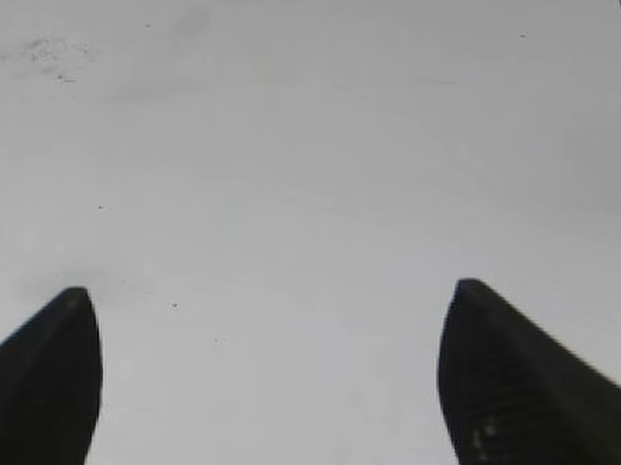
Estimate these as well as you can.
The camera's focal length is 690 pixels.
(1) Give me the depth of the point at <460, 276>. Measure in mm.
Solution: 389 mm.
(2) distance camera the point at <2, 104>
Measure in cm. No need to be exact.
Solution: 43 cm.
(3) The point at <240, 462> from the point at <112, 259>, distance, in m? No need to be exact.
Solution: 0.13 m.
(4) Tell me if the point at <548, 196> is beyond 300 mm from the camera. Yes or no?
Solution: Yes.
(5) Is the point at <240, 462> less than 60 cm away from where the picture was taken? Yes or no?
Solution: Yes.
